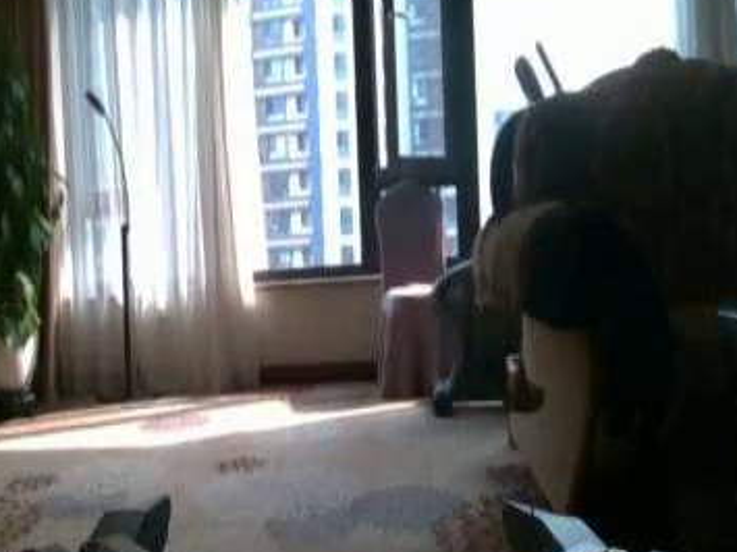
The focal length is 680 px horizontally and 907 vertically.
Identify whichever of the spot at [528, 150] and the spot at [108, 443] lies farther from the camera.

spot at [108, 443]

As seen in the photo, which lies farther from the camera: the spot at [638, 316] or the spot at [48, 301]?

spot at [48, 301]

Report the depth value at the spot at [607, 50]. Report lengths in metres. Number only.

4.21

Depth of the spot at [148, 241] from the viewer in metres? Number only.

4.17

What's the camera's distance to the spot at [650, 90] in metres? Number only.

2.16

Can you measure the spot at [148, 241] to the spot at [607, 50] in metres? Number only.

2.93

